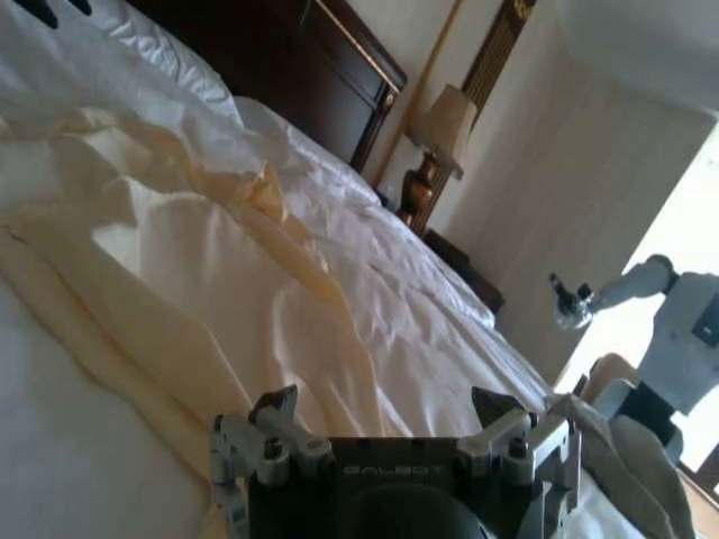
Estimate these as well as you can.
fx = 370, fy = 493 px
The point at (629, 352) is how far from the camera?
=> 3.27 m
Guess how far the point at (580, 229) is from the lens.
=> 3.11 m
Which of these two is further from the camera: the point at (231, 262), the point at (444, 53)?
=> The point at (444, 53)
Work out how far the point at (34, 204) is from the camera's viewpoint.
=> 0.33 m
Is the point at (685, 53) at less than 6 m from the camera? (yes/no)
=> Yes
